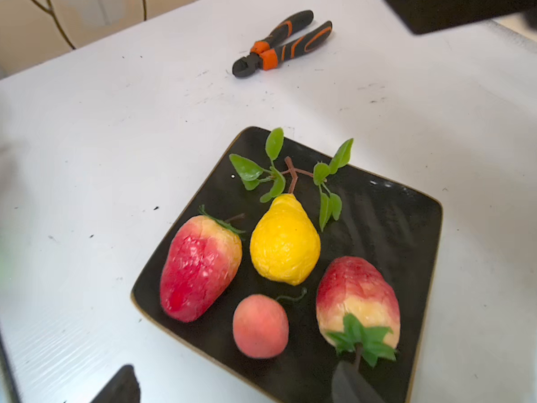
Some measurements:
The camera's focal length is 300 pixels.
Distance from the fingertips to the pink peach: 0.107m.
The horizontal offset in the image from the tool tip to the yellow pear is 0.036m to the right.
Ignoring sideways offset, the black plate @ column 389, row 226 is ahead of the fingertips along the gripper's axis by 0.165m.
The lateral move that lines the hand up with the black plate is 0.136m to the right.
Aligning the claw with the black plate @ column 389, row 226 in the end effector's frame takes 0.136m to the right and 0.044m down.
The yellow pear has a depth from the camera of 0.208m.
